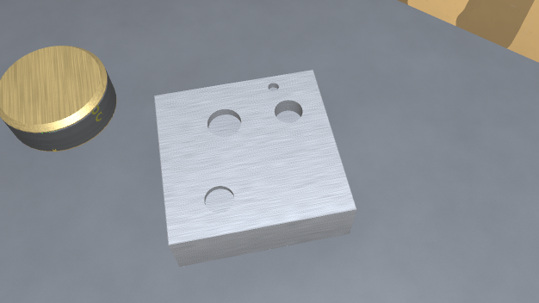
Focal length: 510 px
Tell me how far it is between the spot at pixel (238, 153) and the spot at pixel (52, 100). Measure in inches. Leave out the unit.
5.9
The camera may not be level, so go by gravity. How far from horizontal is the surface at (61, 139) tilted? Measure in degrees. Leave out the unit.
90
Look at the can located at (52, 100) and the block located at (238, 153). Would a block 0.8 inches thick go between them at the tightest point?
Yes
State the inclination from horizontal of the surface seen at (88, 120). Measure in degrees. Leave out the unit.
90
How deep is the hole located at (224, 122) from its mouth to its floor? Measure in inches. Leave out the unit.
0.3
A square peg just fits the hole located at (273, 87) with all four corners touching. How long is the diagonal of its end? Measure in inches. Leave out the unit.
0.3
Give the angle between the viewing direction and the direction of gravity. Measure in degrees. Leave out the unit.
32
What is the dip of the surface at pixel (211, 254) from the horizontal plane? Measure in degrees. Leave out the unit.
90
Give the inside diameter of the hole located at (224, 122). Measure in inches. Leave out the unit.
0.9
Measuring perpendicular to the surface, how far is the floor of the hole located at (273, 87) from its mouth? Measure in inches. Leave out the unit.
0.2
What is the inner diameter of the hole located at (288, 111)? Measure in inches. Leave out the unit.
0.8
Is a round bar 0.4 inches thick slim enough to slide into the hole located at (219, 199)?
Yes
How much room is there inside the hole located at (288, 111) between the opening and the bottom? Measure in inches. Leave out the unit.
0.5
